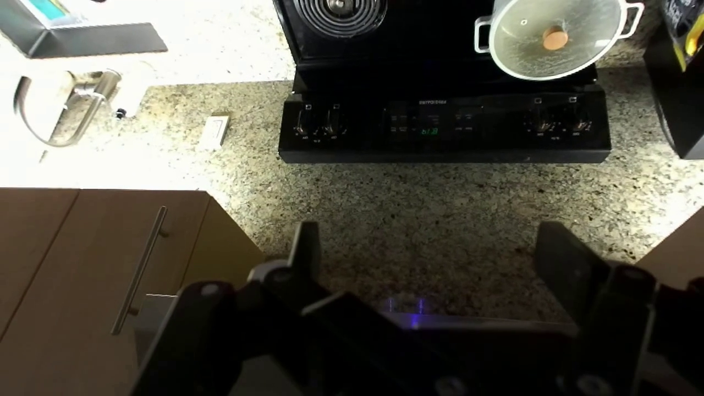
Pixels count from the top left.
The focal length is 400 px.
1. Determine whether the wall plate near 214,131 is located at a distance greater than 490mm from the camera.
Yes
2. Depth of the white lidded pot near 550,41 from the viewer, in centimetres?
85.9cm, roughly.
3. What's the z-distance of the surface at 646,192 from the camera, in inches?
35.3in from the camera.
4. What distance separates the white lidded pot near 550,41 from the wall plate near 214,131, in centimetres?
Around 88.5cm, point to point.
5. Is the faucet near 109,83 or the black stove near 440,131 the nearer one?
The black stove is closest.
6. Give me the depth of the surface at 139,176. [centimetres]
Its depth is about 112.7cm.
